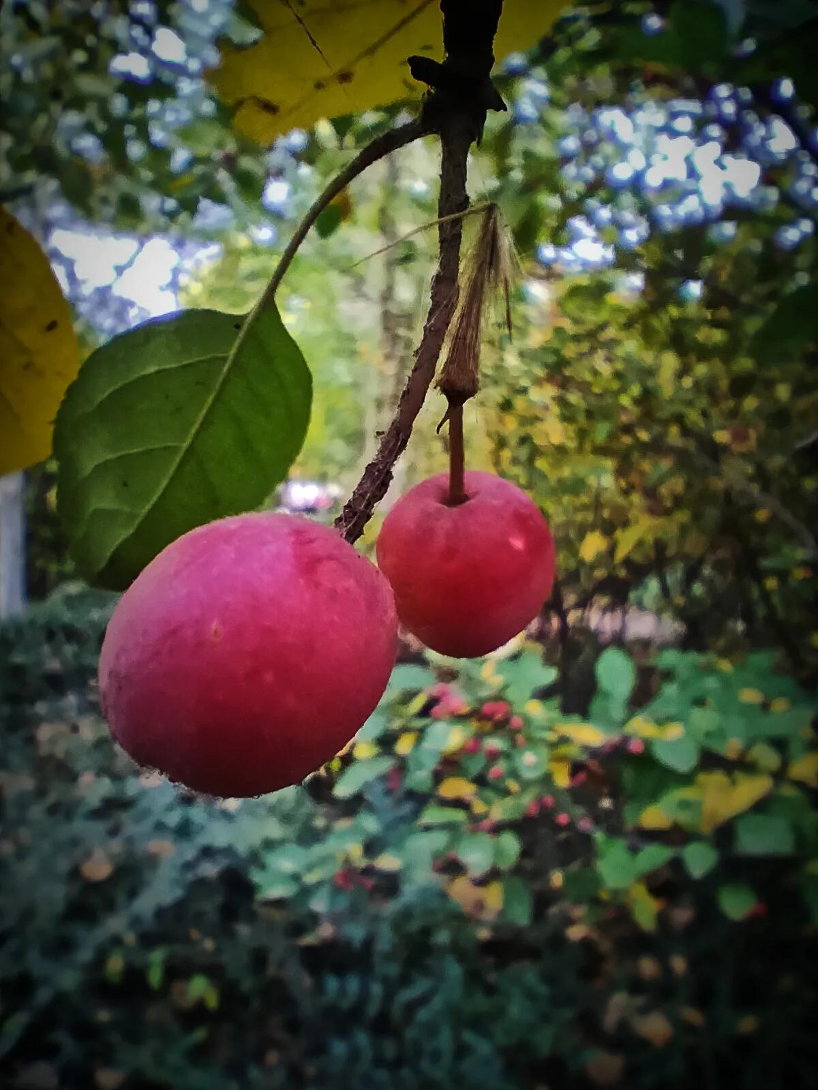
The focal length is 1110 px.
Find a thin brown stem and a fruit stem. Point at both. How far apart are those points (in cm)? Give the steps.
Thin brown stem: at (433, 326), depth ≈ 12.2 cm
Fruit stem: at (456, 458), depth ≈ 14.7 cm
Difference in the image plane ≈ 1.3 cm
Depth difference = 14.7 − 12.2 = 2.5 cm
Distance = √(difference in the image plane² + depth difference²) = √(1.3² + 2.5²) = 2.8 cm
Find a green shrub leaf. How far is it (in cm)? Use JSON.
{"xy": [174, 433], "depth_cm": 13.5}
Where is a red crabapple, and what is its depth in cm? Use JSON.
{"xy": [248, 653], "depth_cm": 11.0}
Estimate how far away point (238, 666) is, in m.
0.110
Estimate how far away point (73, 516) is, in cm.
13.5
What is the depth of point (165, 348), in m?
0.137
